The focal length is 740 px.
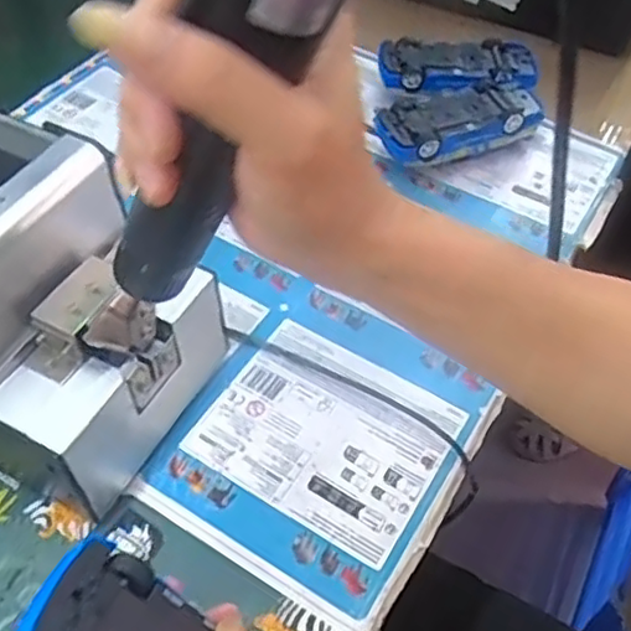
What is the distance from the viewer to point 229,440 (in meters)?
0.435

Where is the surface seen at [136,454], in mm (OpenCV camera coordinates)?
(-99, 77, 426)

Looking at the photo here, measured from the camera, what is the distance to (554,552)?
110.9cm

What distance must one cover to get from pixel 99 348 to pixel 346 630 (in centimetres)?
18.2

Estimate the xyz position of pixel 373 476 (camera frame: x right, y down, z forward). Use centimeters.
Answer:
(3.3, 9.0, 42.0)

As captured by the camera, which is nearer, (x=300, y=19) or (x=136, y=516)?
(x=300, y=19)

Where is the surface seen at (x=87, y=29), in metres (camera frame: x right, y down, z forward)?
(-0.062, -0.078, 0.200)

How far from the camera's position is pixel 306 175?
0.731ft

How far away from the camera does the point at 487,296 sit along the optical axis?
0.291 metres

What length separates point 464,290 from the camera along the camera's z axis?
290mm

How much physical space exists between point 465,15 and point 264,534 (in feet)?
1.837

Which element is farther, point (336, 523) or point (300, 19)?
point (336, 523)

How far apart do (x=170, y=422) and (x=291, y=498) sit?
8.4 cm

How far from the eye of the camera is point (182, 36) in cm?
20.5

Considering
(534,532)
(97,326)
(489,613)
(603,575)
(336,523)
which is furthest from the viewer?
(534,532)

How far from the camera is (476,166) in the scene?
0.576 metres

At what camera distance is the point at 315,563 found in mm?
391

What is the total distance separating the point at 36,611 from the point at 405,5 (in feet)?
2.212

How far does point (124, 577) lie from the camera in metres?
0.302

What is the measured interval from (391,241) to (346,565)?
198mm

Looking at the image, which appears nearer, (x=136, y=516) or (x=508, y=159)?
(x=136, y=516)

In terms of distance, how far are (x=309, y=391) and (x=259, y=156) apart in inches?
9.97

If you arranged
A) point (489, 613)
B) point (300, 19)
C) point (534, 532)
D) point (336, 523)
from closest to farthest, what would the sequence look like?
point (300, 19) → point (336, 523) → point (489, 613) → point (534, 532)
